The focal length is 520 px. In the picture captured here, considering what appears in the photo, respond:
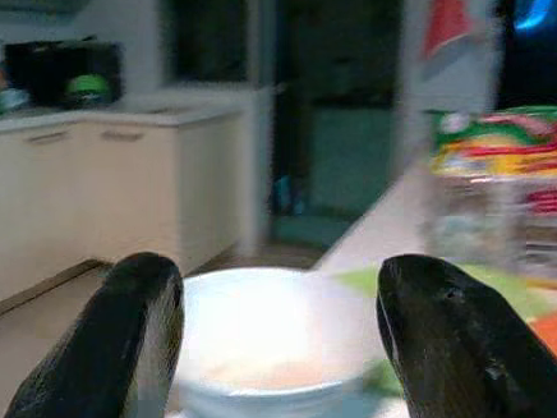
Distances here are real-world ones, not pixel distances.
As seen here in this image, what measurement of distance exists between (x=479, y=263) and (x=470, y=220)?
0.047 meters

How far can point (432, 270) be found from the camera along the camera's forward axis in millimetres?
92

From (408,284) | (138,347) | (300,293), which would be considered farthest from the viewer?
(300,293)

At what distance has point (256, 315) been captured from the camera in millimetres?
397

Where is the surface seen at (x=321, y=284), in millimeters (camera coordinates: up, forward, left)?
(-58, 397, -32)

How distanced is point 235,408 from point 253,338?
4.84 inches

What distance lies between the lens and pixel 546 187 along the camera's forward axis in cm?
51.4

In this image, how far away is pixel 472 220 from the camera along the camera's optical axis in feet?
1.785

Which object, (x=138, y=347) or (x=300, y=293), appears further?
(x=300, y=293)

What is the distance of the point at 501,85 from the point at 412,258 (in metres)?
0.680

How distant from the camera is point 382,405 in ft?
1.135

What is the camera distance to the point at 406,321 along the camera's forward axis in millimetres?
88

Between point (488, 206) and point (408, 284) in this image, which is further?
point (488, 206)

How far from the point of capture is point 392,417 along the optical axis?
1.101 feet

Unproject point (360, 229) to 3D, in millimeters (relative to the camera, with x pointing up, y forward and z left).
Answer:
(-28, 712, -111)

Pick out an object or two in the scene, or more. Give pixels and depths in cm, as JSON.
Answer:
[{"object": "pale green dish", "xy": [523, 297], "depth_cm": 49.2}, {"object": "round white ceramic bowl", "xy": [272, 359], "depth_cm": 39.4}]

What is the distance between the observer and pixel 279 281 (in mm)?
403
